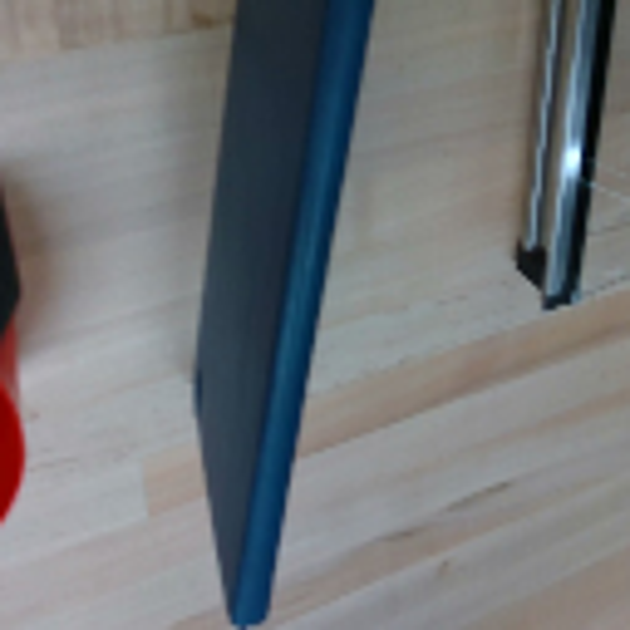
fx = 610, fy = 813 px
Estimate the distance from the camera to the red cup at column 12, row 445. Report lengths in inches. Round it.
~11 in.
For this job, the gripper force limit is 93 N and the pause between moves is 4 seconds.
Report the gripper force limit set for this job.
The gripper force limit is 93 N.
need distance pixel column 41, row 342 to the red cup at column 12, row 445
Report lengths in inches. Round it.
~3 in.
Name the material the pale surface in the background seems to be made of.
Light-coloured wood
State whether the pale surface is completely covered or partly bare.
The pale surface is partly bare.
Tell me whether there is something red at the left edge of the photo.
Yes, there is something red at the left edge.
